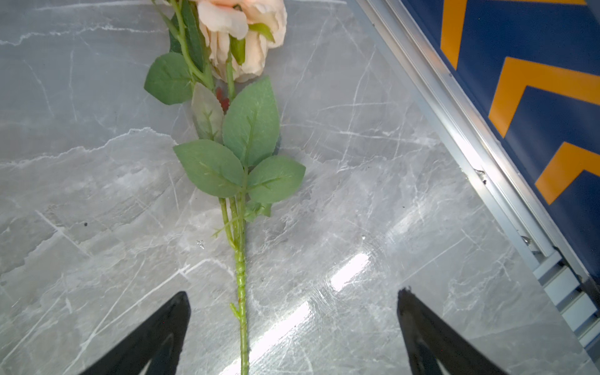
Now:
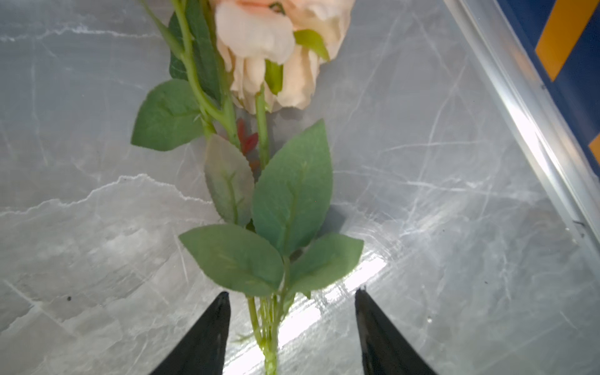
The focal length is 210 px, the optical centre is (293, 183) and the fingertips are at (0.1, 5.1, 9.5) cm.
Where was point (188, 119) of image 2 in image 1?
[182, 84]
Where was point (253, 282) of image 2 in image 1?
[224, 185]
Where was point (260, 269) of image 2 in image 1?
[228, 174]
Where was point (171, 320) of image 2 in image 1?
[164, 240]
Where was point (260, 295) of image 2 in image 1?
[229, 195]
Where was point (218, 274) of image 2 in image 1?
[199, 180]
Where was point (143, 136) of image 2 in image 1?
[151, 87]
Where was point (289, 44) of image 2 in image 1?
[244, 26]
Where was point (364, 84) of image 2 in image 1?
[305, 63]
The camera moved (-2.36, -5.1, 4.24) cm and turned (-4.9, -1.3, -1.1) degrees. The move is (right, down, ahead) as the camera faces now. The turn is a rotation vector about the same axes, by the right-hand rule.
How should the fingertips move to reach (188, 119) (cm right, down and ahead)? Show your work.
Same point in image 1: (182, 84)
Lens distortion: small, but non-square pixels can throw off triangulation
Estimated depth ≈ 9.8 cm
Right of the camera ≈ -4.9 cm
Down from the camera ≈ -2.8 cm
Offset = (right, down, depth) - fingertips = (-4.9, -2.8, 9.8) - (0.1, 5.1, 9.5) = (-5.0, -7.9, 0.3) cm
If I closed now, would that point be between the fingertips? no
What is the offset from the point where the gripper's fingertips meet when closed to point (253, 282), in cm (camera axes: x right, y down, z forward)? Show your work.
Same point in image 1: (224, 185)
Lens distortion: small
With the camera's turn undone = (224, 185) rotated by (4.9, 1.3, 1.1) degrees = (229, 166)
Parallax in y = 166 - 282 = -116 px
Pixels from centre = 166 - 183 = -17 px
Depth = (focal length * move down - pixels from centre * move ahead) / parallax = (210 * (-5.1) - (-17) * 4.24) / (-116) = (-1071 - (-72.08)) / (-116) = -998.92 / (-116) = 8.6 cm
Right of the camera ≈ -1.6 cm
Down from the camera ≈ 3.8 cm
Offset = (right, down, depth) - fingertips = (-1.6, 3.8, 8.6) - (0.1, 5.1, 9.5) = (-1.7, -1.3, -0.9) cm
If I closed now, would that point be between the fingertips? maybe
